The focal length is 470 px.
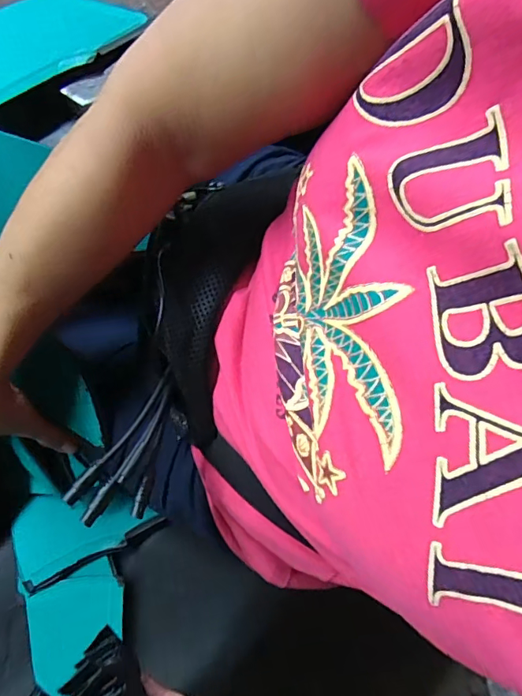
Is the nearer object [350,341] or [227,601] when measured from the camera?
[350,341]

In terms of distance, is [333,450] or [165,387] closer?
[333,450]

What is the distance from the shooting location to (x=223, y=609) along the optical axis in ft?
1.597

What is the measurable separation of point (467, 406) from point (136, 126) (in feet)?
0.659

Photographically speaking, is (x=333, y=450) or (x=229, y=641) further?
(x=229, y=641)

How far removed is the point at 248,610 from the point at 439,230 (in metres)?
0.453

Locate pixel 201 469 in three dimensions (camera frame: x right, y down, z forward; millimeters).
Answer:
(-51, 96, 368)

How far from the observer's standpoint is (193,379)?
335mm

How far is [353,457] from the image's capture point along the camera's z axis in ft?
0.635

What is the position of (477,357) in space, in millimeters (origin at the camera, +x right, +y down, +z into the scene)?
(67, 3, 167)

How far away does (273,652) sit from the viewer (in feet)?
1.571

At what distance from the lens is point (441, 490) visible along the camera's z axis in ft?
0.554

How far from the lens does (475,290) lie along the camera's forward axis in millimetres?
168

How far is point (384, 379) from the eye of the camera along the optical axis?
0.609ft

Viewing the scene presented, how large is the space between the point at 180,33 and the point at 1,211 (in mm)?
199

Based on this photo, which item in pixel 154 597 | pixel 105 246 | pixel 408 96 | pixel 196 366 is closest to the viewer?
pixel 408 96

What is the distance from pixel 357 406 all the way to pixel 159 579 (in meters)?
0.385

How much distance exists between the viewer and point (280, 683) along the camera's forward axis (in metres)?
0.463

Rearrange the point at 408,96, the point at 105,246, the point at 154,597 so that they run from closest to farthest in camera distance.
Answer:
1. the point at 408,96
2. the point at 105,246
3. the point at 154,597

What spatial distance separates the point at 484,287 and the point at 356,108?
0.293ft

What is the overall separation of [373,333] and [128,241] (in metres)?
0.178

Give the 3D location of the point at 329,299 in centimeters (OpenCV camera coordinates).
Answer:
(2.6, -2.1, 21.0)

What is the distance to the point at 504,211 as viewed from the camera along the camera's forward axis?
15.5cm
